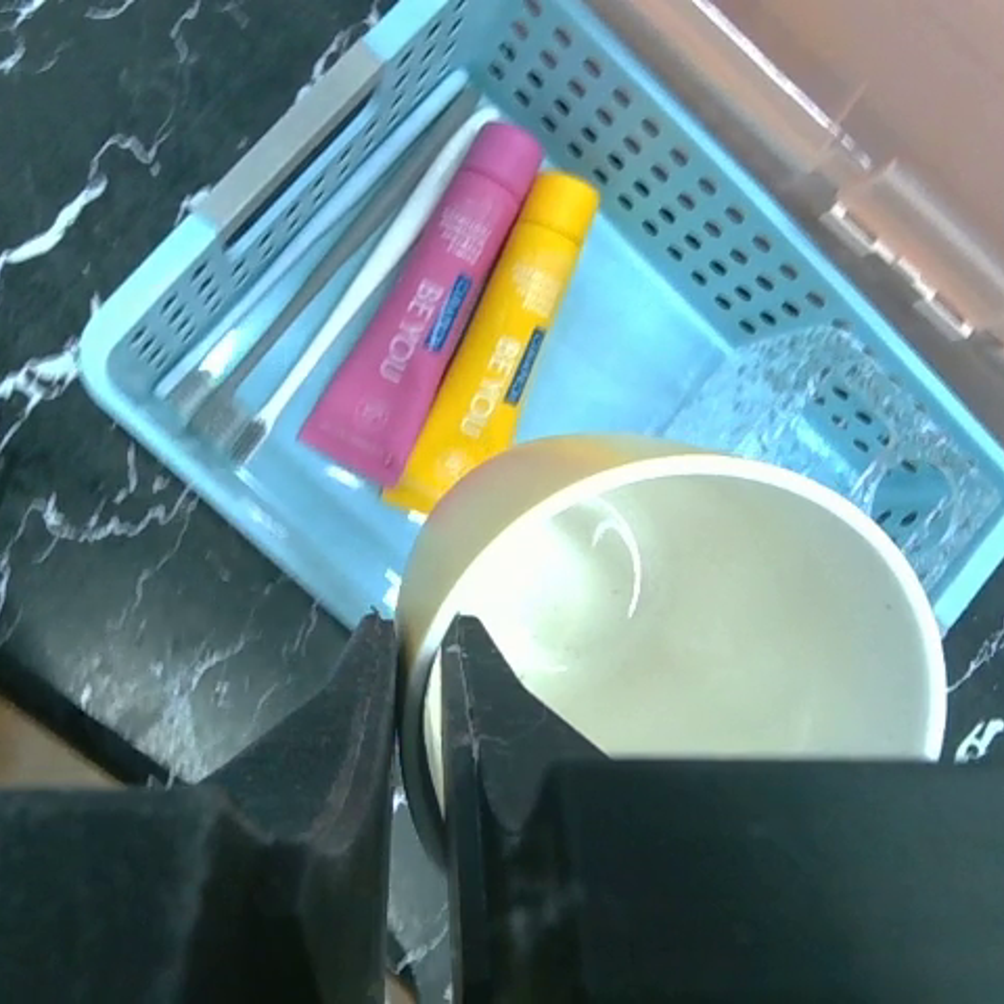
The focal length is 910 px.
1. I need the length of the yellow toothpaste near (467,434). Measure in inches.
6 in
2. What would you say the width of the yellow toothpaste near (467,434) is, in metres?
0.03 m
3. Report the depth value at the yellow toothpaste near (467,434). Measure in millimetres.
370 mm
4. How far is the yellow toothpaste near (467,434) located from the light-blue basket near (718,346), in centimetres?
13 cm
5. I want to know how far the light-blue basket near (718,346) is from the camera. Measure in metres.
0.41 m
